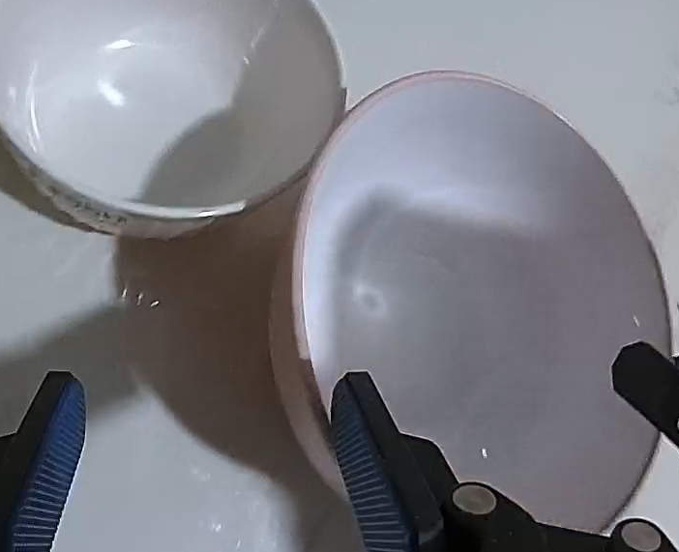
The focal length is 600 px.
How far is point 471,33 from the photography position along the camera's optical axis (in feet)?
1.05

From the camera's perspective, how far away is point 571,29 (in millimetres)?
378

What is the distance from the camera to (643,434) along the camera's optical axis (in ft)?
0.60

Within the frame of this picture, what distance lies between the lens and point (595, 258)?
0.21 meters

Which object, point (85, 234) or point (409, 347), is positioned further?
point (409, 347)

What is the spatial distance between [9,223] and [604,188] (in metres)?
0.22

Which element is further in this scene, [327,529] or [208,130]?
[208,130]

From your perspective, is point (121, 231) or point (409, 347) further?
point (409, 347)

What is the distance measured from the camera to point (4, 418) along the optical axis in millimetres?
168

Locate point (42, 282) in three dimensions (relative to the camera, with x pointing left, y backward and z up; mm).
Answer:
(101, -186, -3)

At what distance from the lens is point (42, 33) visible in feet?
0.56

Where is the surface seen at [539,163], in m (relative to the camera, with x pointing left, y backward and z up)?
(-0.075, -0.210, 0.040)

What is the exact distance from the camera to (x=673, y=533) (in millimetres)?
297

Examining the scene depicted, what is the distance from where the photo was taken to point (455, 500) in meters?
0.08

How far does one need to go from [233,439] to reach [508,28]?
0.29 metres

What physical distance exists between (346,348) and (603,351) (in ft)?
0.33

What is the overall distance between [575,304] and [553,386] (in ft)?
0.10

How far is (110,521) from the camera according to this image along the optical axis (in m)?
0.17

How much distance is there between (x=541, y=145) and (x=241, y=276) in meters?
0.12

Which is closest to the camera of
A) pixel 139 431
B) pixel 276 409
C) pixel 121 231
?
pixel 121 231

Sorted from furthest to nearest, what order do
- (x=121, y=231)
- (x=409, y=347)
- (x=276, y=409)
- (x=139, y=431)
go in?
(x=409, y=347) > (x=276, y=409) > (x=139, y=431) > (x=121, y=231)

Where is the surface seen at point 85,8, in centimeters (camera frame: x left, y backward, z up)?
(8.8, -18.3, 9.6)

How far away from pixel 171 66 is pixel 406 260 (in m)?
0.12
